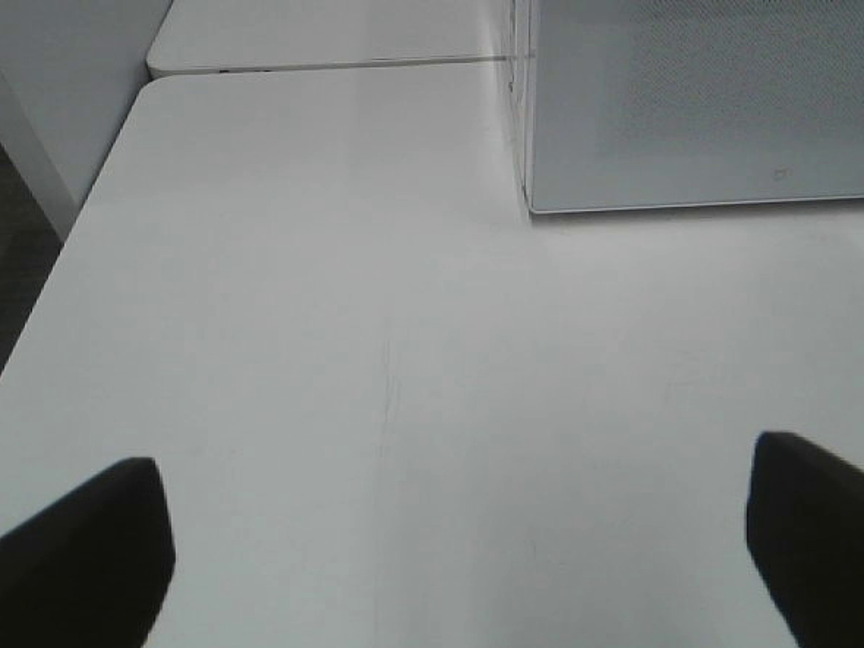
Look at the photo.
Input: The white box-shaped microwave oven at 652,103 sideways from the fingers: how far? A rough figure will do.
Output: About 13 centimetres to the right, I think.
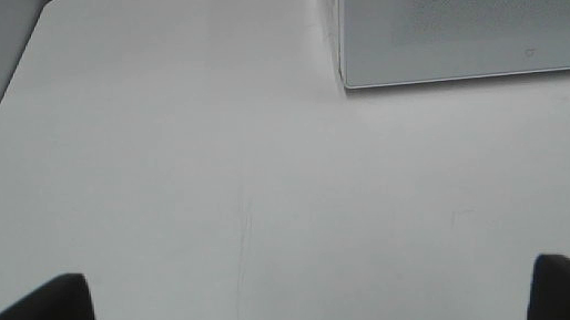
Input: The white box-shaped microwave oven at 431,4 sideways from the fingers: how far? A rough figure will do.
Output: About 11 centimetres to the right, I think.
